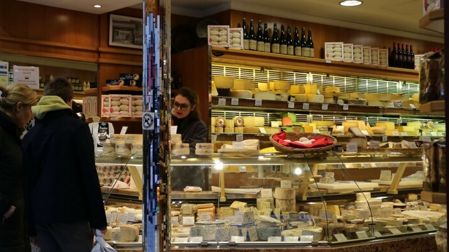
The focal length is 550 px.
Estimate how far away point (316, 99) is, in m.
8.09
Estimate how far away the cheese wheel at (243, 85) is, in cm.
744.9
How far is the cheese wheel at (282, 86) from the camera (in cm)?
789.5
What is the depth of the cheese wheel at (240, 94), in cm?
737.1
